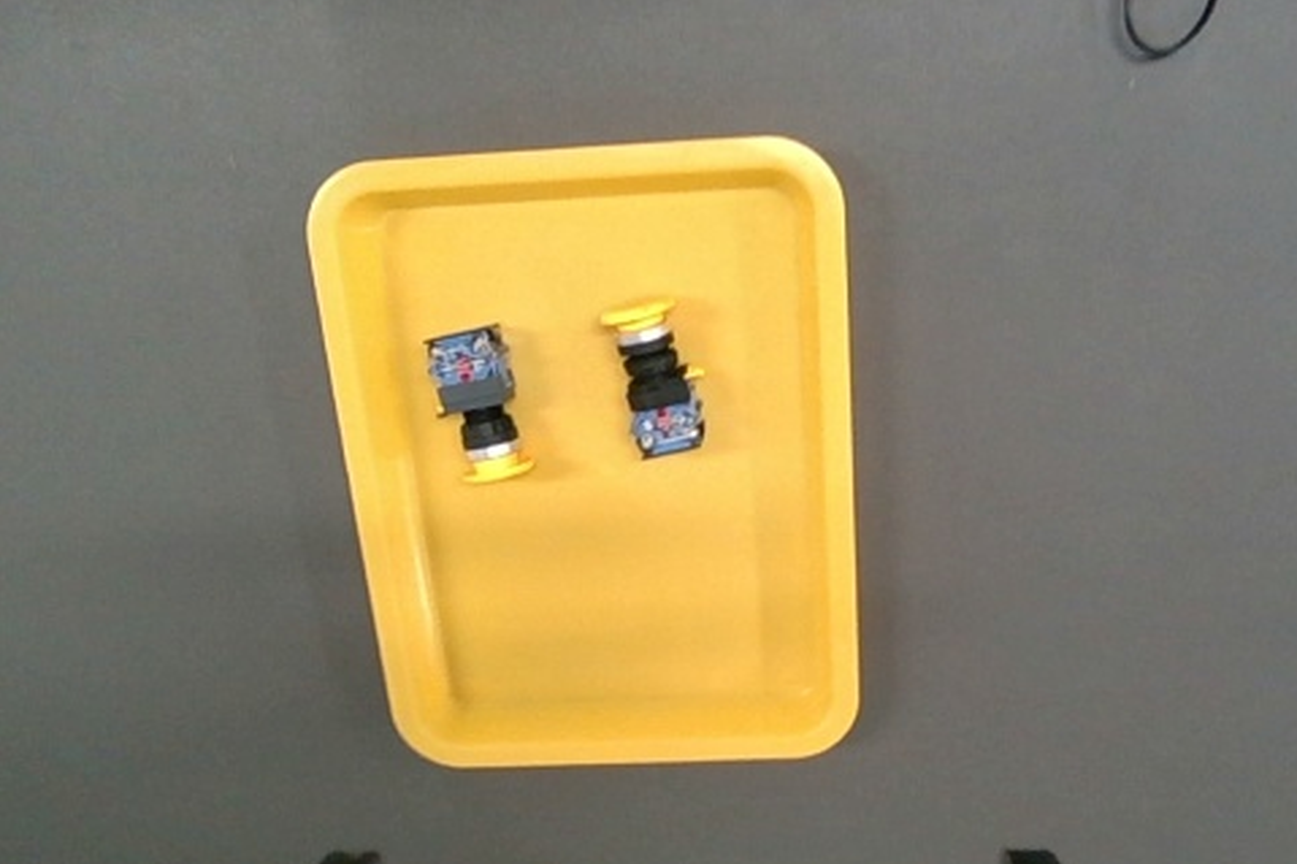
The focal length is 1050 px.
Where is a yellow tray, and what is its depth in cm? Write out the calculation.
Position in the image: (605, 608)
Edges: (572, 150), (604, 761)
Span in the image = sqrt((604 - 572)^2 + (761 - 150)^2) = 612 px
True span ≈ 33.3 cm
Depth = focal length * true span / span in the image = 1050 * 33.3 / 612 = 57.1 cm
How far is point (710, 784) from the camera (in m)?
0.64
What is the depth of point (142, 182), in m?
0.54
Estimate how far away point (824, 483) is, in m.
0.55
